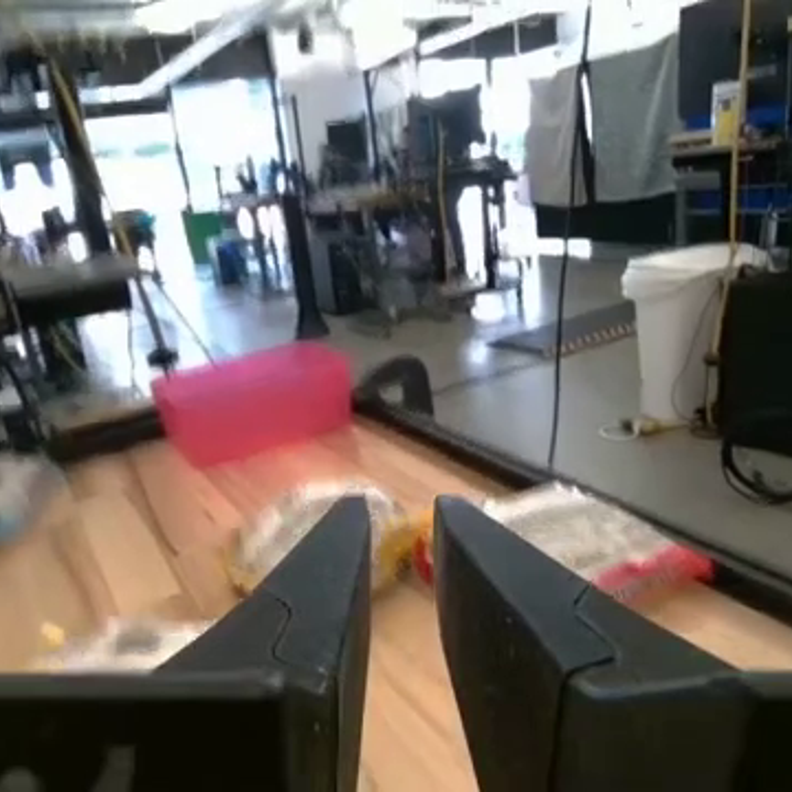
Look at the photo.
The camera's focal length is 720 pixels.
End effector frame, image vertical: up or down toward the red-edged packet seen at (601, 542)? down
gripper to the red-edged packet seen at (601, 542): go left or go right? right
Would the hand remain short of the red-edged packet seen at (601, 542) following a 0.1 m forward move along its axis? Yes
